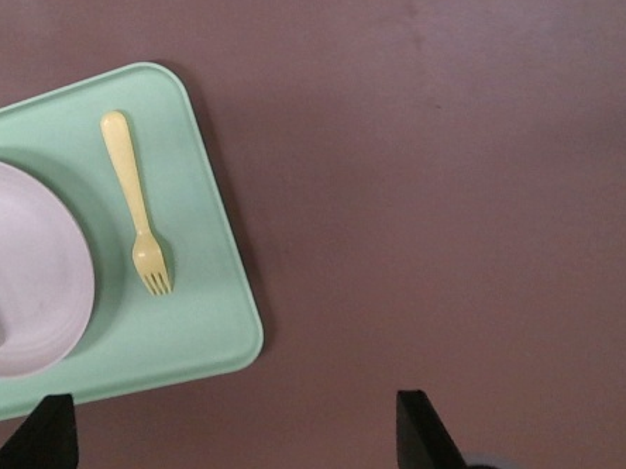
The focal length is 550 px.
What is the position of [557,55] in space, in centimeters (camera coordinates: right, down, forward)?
(17.6, -13.0, 39.8)

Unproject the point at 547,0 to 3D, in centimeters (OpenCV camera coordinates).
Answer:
(16.6, -16.6, 38.8)

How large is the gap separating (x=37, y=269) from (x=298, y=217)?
0.233m

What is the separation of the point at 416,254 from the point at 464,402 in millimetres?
138

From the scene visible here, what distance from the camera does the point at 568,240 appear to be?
1.434ft

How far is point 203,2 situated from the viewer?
0.398 metres

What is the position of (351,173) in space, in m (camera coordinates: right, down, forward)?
(0.030, -0.048, 0.430)

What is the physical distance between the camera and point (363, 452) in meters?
0.500

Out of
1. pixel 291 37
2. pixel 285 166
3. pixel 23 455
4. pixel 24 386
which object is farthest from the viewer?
pixel 24 386

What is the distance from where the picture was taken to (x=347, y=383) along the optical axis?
0.482 meters

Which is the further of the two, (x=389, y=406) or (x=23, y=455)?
(x=389, y=406)

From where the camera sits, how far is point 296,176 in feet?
1.421

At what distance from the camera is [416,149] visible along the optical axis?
1.386ft

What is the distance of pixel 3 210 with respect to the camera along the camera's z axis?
446mm

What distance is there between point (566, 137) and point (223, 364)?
331 millimetres

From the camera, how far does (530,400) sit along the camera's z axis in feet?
1.566

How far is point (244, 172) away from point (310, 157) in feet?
0.179

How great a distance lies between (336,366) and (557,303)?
186mm

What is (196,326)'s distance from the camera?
18.54 inches

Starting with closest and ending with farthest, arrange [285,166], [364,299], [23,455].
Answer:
[23,455], [285,166], [364,299]

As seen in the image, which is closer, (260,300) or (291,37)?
(291,37)

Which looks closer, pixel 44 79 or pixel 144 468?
pixel 44 79

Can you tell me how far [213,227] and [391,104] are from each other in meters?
0.172
